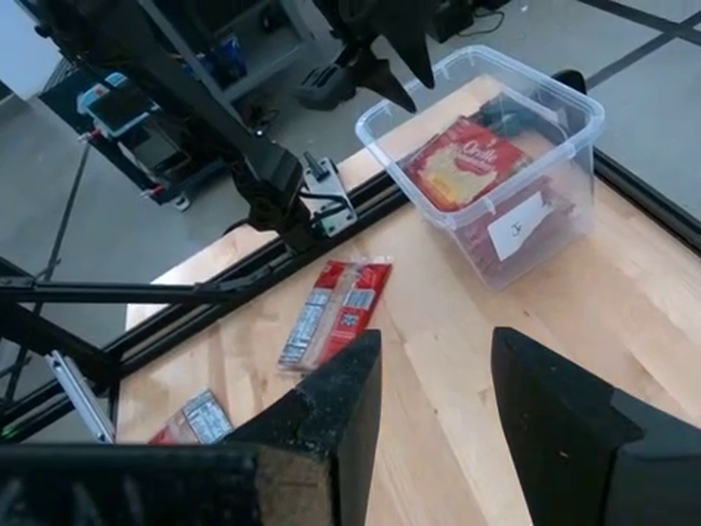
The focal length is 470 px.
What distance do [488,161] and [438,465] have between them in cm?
30.8

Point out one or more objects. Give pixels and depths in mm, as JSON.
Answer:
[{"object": "basket", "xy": [533, 219], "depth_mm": 451}]

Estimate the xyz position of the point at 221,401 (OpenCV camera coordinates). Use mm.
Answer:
(-163, 176, 615)

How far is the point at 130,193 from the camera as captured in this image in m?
3.24

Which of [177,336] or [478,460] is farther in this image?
[177,336]

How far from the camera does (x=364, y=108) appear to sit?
2515 mm

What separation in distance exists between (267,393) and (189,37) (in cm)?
265.9

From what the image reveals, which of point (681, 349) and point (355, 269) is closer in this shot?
point (681, 349)

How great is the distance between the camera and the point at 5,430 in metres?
0.77

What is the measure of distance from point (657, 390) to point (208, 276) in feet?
2.12

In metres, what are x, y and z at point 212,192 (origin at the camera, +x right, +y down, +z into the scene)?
(-0.771, -0.400, 2.736)

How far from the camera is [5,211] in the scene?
13.812ft

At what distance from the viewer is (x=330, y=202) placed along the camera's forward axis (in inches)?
27.89

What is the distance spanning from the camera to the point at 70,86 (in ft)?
7.53

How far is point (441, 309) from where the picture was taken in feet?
1.76

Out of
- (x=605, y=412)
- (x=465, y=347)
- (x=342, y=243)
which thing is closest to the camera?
(x=605, y=412)

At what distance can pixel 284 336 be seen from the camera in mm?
631

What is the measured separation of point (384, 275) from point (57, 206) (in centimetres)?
383.7
